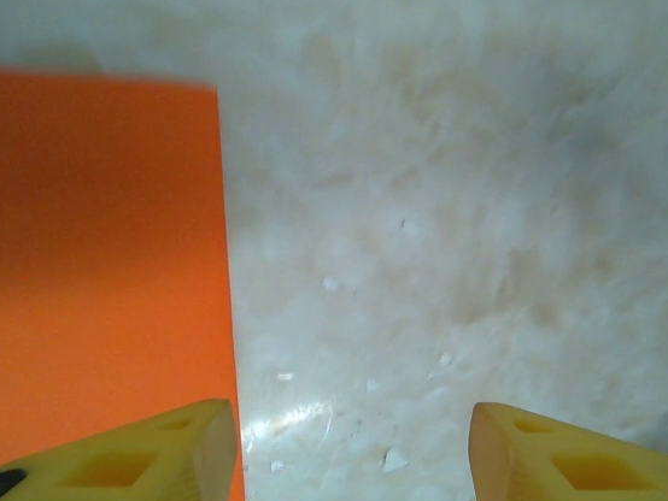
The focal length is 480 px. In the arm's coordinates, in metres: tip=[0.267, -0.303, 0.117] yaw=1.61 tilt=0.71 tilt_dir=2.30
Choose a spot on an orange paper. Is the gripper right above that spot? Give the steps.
Orange paper: pixel (100, 301)
Where the gripper would land: (199, 334)
Error right in the picture ≈ -0.034 m
Error up in the picture ≈ 0.014 m
Picture right, in the arm's axes = (cos(yaw), sin(yaw)) = (cos(1.61), sin(1.61)) = (-0.039, 0.999)
Picture up, in the arm's axes = (-sin(yaw), cos(yaw)) = (-0.999, -0.039)
Move = error right × picture right + error up × picture up = -0.034 × (-0.039, 0.999) + 0.014 × (-0.999, -0.039) = (-0.013, -0.035) m
Goal = tip + move = (0.267, -0.303) + (-0.013, -0.035) = (0.254, -0.338) m
Distance to move = √((-0.013)² + (-0.035)²) = 0.037 m
Lined up (within 0.02 m)? 0.037 ≥ 0.02, so no
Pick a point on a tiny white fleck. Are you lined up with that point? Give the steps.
Tiny white fleck: pixel (396, 461)
Where the gripper would land: (199, 334)
Error right in the picture ≈ 0.096 m
Error up in the picture ≈ -0.074 m
Picture right, in the arm's axes = (cos(yaw), sin(yaw)) = (cos(1.61), sin(1.61)) = (-0.039, 0.999)
Picture up, in the arm's axes = (-sin(yaw), cos(yaw)) = (-0.999, -0.039)
Move = error right × picture right + error up × picture up = 0.096 × (-0.039, 0.999) + (-0.074) × (-0.999, -0.039) = (0.070, 0.099) m
Goal = tip + move = (0.267, -0.303) + (0.070, 0.099) = (0.337, -0.204) m
Distance to move = √(0.070² + 0.099²) = 0.121 m
Lined up (within 0.02 m)? 0.121 ≥ 0.02, so no
